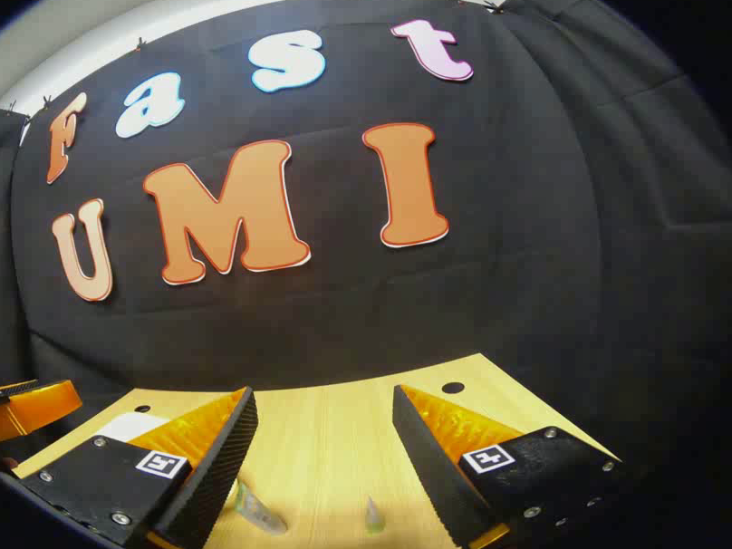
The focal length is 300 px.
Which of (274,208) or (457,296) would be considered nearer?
(274,208)

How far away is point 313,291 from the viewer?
61.7 centimetres

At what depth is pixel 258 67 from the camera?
468mm

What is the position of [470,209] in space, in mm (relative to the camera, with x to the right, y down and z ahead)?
(242, -161, 617)

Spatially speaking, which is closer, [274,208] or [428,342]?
[274,208]

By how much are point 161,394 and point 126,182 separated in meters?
0.691

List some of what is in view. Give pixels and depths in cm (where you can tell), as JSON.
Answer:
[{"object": "table", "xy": [323, 436], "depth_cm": 48.9}, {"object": "clear bottle", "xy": [258, 508]}]

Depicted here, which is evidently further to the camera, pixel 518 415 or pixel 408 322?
pixel 408 322

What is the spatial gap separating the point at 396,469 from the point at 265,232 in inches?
22.29

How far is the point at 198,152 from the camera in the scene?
0.500 metres

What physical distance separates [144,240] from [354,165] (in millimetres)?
519

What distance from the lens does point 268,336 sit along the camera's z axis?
0.634 meters

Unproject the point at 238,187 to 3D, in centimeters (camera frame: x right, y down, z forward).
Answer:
(-25.7, -20.3, 53.2)

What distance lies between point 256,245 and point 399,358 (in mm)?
453

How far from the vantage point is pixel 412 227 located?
1.999ft

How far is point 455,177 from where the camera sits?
1.946 feet

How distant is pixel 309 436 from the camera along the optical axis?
0.491m

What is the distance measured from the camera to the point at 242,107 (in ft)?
1.606
